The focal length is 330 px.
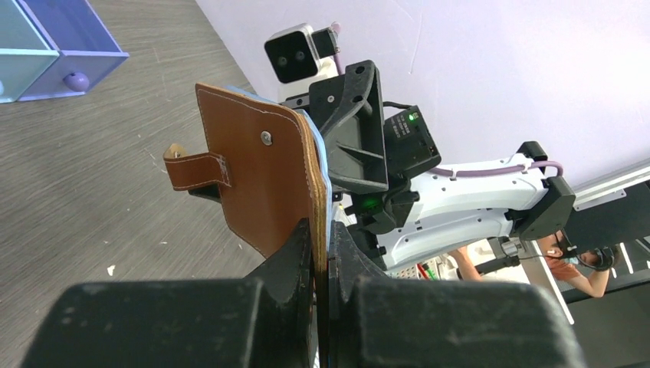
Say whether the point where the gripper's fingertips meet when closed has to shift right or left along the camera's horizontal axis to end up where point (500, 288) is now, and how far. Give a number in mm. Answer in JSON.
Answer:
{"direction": "right", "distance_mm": 21}

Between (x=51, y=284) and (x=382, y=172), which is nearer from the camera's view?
(x=382, y=172)

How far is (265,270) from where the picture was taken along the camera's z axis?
0.286 feet

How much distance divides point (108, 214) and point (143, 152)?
9.9cm

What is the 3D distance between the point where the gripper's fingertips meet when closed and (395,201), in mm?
246

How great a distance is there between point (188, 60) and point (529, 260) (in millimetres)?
1053

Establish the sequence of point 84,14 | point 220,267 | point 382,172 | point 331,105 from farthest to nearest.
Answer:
point 220,267, point 84,14, point 331,105, point 382,172

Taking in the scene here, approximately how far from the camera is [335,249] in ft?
0.337

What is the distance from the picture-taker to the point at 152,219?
0.367m

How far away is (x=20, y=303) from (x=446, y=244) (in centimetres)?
48.0

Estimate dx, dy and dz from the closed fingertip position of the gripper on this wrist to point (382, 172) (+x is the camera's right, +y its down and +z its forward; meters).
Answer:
(0.044, -0.027, 0.086)

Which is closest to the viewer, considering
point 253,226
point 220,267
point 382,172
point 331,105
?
point 253,226

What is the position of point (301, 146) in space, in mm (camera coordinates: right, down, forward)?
(-9, -15, 127)

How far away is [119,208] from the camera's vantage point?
0.337 metres

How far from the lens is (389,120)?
1.072 feet

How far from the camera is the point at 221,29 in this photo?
2.312 feet

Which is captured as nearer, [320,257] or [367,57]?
[320,257]

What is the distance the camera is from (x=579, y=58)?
0.644 meters

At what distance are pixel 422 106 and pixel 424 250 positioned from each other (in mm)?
354

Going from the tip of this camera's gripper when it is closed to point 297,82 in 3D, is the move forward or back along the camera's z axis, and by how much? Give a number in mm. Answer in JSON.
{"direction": "forward", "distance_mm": 169}

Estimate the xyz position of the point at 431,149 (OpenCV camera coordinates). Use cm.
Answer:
(10.3, -3.5, 32.0)

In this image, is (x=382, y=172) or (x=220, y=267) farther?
(x=220, y=267)

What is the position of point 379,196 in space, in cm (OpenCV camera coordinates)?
(6.1, 1.3, 37.0)

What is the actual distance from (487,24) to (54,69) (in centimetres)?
69.3

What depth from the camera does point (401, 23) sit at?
659 millimetres

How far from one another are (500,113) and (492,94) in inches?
1.81

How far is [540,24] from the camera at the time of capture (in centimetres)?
63.0
